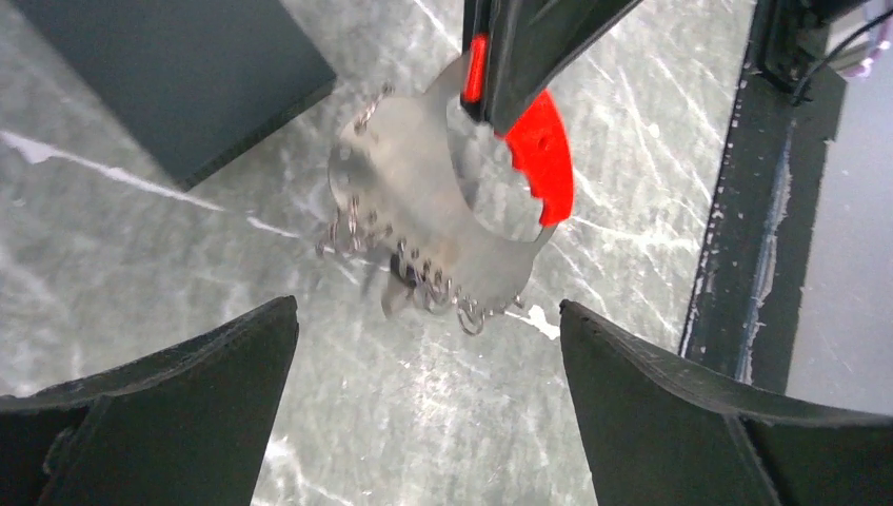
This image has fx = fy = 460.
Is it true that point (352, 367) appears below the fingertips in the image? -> Yep.
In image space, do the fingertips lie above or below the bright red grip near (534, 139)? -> Below.
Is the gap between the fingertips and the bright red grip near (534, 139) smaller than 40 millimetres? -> Nope.
